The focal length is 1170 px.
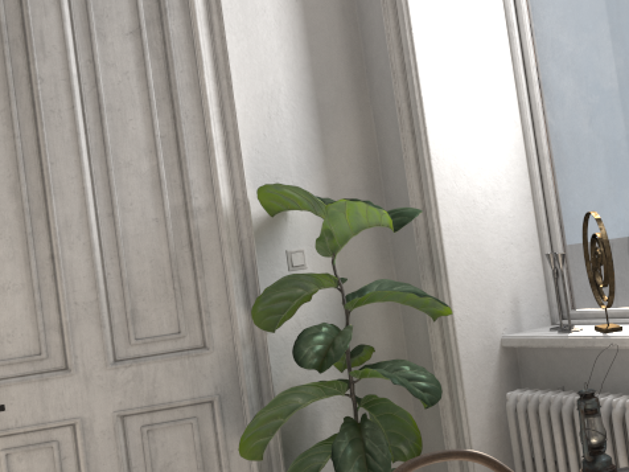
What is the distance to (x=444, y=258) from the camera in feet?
14.4

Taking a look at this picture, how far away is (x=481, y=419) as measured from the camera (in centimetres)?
440

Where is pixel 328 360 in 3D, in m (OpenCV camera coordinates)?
(0.05, 0.40, 3.88)

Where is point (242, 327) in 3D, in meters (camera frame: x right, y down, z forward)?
(-0.26, 0.33, 4.37)

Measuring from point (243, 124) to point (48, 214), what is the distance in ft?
2.55

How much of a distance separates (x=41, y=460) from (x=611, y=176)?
2.29 m

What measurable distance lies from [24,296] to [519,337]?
181 cm

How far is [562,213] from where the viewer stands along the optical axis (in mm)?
4526

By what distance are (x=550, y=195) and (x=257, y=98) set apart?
1.20 m

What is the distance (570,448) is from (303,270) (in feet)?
3.94

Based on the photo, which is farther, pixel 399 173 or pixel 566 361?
pixel 399 173

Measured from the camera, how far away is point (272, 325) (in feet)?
14.1

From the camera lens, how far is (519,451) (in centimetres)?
429

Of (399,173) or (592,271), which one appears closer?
(592,271)

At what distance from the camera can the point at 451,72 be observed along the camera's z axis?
446cm

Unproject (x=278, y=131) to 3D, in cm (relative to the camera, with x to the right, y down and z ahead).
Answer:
(-14, -40, 450)

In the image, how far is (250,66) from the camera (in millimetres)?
4463

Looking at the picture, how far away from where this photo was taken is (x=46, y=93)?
4.32 m

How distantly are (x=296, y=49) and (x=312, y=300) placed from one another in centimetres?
98

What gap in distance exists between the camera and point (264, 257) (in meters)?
4.44

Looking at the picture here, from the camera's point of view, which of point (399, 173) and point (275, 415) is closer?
point (275, 415)
